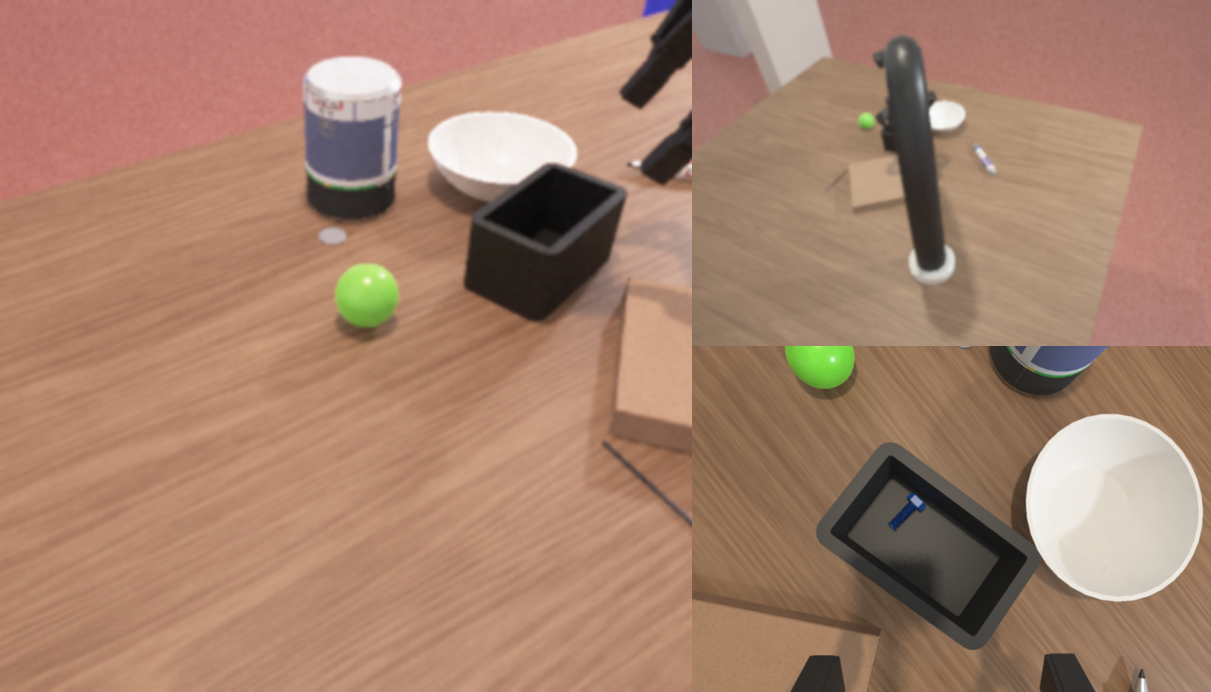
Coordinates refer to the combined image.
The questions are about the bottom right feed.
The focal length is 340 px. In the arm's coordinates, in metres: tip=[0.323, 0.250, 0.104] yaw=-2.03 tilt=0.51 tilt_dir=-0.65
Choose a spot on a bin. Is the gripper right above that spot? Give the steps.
Bin: at (930, 546)
Going straight down, the gripper lands at: (924, 613)
Error right in the picture ≈ 0.004 m
Error up in the picture ≈ 0.046 m
Picture right, in the arm's axes = (cos(yaw), sin(yaw)) = (cos(-2.03), sin(-2.03)) = (-0.443, -0.896)
Picture up, in the arm's axes = (-sin(yaw), cos(yaw)) = (0.896, -0.443)
Move = error right × picture right + error up × picture up = 0.004 × (-0.443, -0.896) + 0.046 × (0.896, -0.443) = (0.039, -0.024) m
Goal = tip + move = (0.323, 0.250) + (0.039, -0.024) = (0.362, 0.226) m
Length of the move = √(0.039² + (-0.024)²) = 0.046 m
Lined up (within 0.02 m)? 0.046 ≥ 0.02, so no
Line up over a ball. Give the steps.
Ball: at (821, 364)
Going straight down, the gripper lands at: (924, 613)
Error right in the picture ≈ -0.065 m
Error up in the picture ≈ 0.159 m
Picture right, in the arm's axes = (cos(yaw), sin(yaw)) = (cos(-2.03), sin(-2.03)) = (-0.443, -0.896)
Picture up, in the arm's axes = (-sin(yaw), cos(yaw)) = (0.896, -0.443)
Move = error right × picture right + error up × picture up = -0.065 × (-0.443, -0.896) + 0.159 × (0.896, -0.443) = (0.171, -0.012) m
Goal = tip + move = (0.323, 0.250) + (0.171, -0.012) = (0.494, 0.238) m
Length of the move = √(0.171² + (-0.012)²) = 0.171 m
Lined up before the move (within 0.02 m)? 0.171 ≥ 0.02, so no
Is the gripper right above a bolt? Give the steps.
Bolt: at (908, 510)
Going straight down, the gripper lands at: (924, 613)
Error right in the picture ≈ -0.012 m
Error up in the picture ≈ 0.071 m
Picture right, in the arm's axes = (cos(yaw), sin(yaw)) = (cos(-2.03), sin(-2.03)) = (-0.443, -0.896)
Picture up, in the arm's axes = (-sin(yaw), cos(yaw)) = (0.896, -0.443)
Move = error right × picture right + error up × picture up = -0.012 × (-0.443, -0.896) + 0.071 × (0.896, -0.443) = (0.069, -0.021) m
Goal = tip + move = (0.323, 0.250) + (0.069, -0.021) = (0.392, 0.229) m
Length of the move = √(0.069² + (-0.021)²) = 0.072 m
Lined up (within 0.02 m)? 0.072 ≥ 0.02, so no
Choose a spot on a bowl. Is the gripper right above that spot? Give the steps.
Bowl: at (1114, 507)
Going straight down, the gripper lands at: (924, 613)
Error right in the picture ≈ 0.144 m
Error up in the picture ≈ 0.074 m
Picture right, in the arm's axes = (cos(yaw), sin(yaw)) = (cos(-2.03), sin(-2.03)) = (-0.443, -0.896)
Picture up, in the arm's axes = (-sin(yaw), cos(yaw)) = (0.896, -0.443)
Move = error right × picture right + error up × picture up = 0.144 × (-0.443, -0.896) + 0.074 × (0.896, -0.443) = (0.003, -0.162) m
Goal = tip + move = (0.323, 0.250) + (0.003, -0.162) = (0.326, 0.088) m
Length of the move = √(0.003² + (-0.162)²) = 0.162 m
Lined up (within 0.02 m)? 0.162 ≥ 0.02, so no
